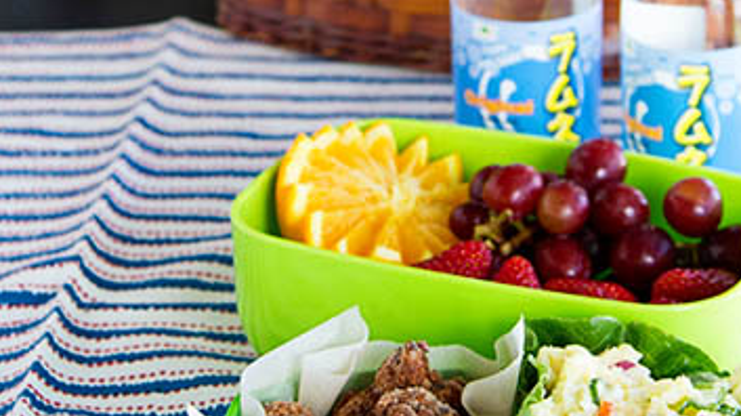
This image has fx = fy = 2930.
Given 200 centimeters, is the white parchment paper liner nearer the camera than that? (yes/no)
yes
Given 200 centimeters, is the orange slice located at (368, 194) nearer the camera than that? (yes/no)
yes
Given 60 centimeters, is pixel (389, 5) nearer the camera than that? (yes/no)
no
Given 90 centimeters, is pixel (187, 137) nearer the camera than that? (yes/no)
no
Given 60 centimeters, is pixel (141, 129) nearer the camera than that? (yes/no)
no
